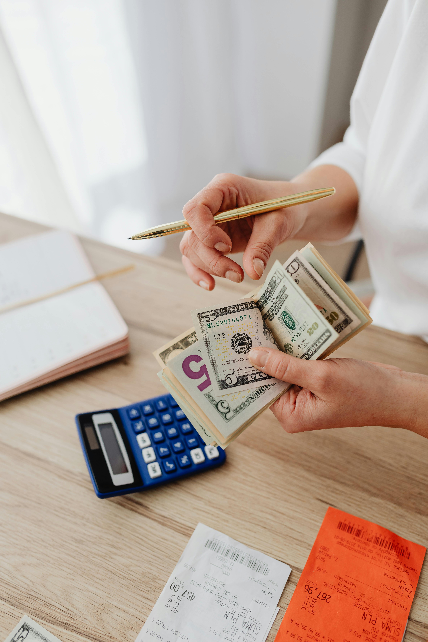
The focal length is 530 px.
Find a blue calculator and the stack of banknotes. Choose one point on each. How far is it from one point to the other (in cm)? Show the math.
Blue calculator: pixel (142, 446), depth ≈ 38.1 cm
Stack of banknotes: pixel (249, 324), depth ≈ 35.5 cm
Offset across the image ≈ 11.6 cm
Depth offset = 38.1 − 35.5 = 2.6 cm
Straight-line distance = √(offset across the image² + depth offset²) = √(11.6² + 2.6²) = 11.9 cm
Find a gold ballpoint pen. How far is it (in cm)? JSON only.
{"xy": [239, 212], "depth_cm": 38.2}
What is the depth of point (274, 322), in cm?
35.6
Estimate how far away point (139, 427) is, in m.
0.389
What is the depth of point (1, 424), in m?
0.404
